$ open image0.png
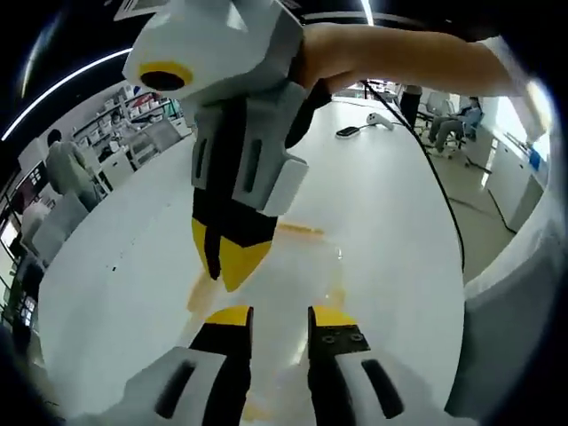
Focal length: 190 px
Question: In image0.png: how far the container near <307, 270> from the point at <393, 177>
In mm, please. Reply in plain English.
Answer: From the container near <307, 270> to the point at <393, 177> it is 306 mm.

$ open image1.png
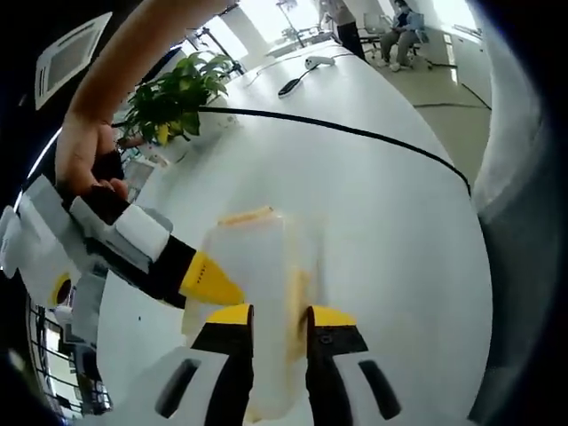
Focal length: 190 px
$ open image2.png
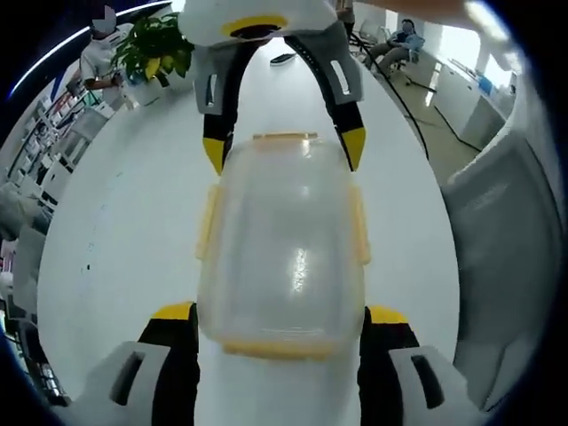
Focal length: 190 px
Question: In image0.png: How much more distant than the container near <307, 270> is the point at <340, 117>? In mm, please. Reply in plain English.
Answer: The range offset of the point at <340, 117> beyond the container near <307, 270> is 553 mm.

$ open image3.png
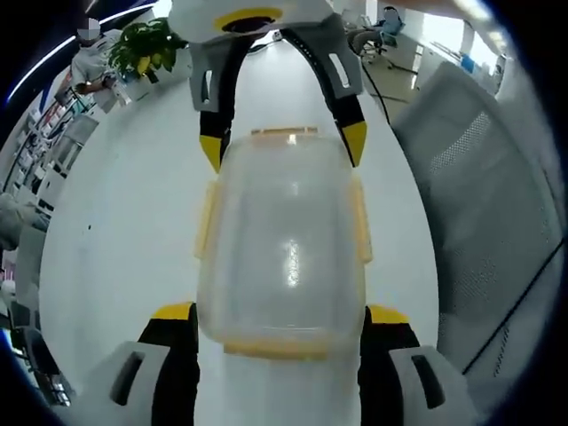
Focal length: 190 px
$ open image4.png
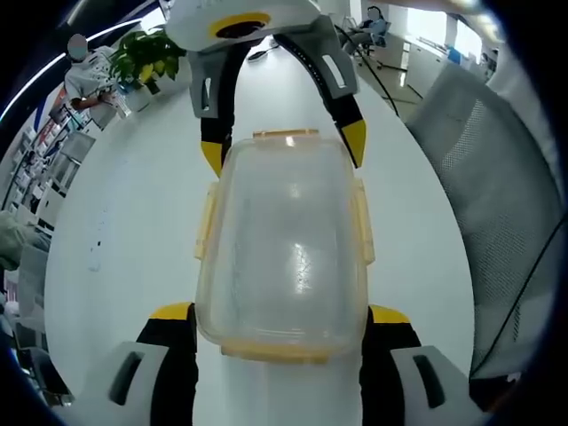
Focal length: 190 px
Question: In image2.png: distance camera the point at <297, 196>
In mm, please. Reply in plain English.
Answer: From where the picture was taken, the point at <297, 196> is about 165 mm away.

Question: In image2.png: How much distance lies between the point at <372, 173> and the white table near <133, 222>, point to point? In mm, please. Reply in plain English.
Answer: The distance separating the point at <372, 173> and the white table near <133, 222> is roughly 365 mm.

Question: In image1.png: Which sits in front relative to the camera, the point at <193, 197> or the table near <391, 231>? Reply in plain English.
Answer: Of the point at <193, 197> and the table near <391, 231>, the shallower in depth is the table near <391, 231>.

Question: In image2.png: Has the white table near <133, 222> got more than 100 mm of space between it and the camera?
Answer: yes

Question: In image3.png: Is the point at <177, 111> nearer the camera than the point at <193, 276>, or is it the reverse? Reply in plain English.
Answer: Measured from the camera, the closer of the point at <177, 111> and the point at <193, 276> is the point at <193, 276>.

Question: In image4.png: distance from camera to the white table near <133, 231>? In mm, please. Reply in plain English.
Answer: The image puts the white table near <133, 231> at a depth of 231 mm.

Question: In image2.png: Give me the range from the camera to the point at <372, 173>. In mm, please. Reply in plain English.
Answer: Looking through the camera, the point at <372, 173> is about 227 mm away.

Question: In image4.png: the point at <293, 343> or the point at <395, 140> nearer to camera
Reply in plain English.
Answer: Between the point at <293, 343> and the point at <395, 140>, the one more in the foreground is the point at <293, 343>.

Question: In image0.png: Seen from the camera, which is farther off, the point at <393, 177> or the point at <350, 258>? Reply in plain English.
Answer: As for the point at <393, 177> and the point at <350, 258>, the farther away is the point at <393, 177>.

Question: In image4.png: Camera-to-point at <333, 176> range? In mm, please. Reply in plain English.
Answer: The point at <333, 176> is at a depth of 151 mm.

